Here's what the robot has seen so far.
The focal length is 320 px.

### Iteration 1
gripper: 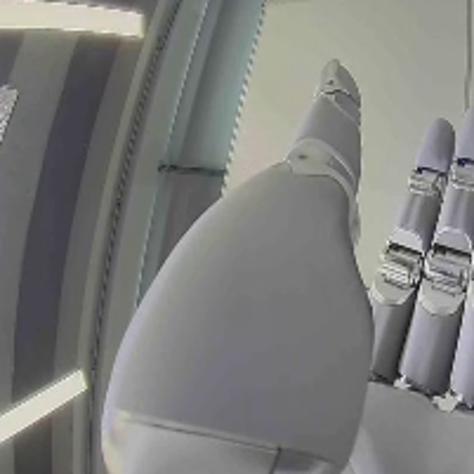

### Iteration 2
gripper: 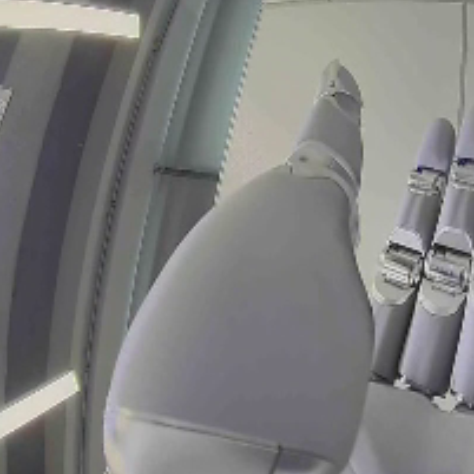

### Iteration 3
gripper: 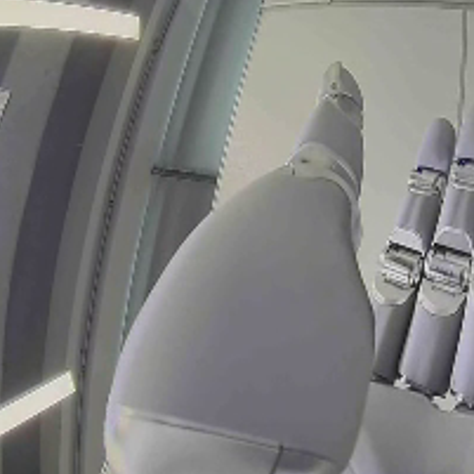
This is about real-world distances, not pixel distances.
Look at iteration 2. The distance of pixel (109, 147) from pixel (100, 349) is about 0.9 m.
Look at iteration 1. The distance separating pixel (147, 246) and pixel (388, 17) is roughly 1.6 m.
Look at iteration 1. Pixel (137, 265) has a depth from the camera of 1.9 m.
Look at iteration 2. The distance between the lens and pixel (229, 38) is 1.7 m.
